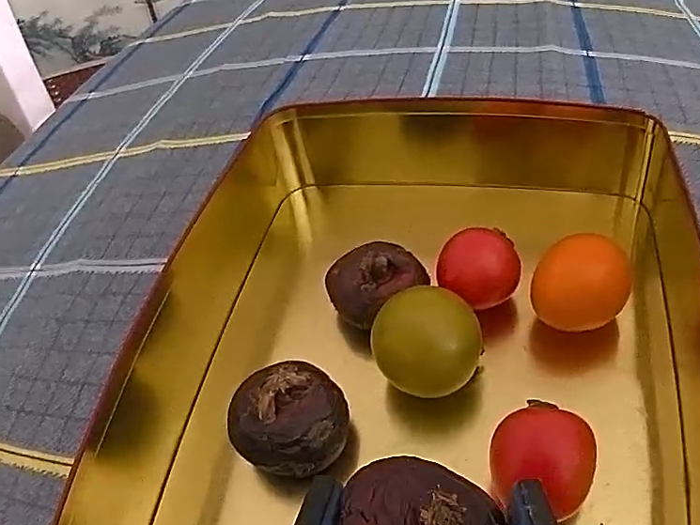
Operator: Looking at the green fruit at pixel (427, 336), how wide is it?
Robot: roughly 35 mm
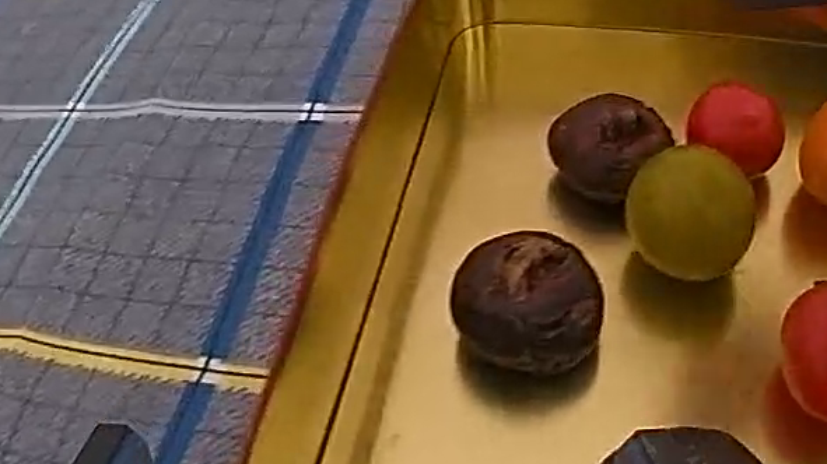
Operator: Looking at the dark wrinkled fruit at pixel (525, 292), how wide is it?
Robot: roughly 38 mm
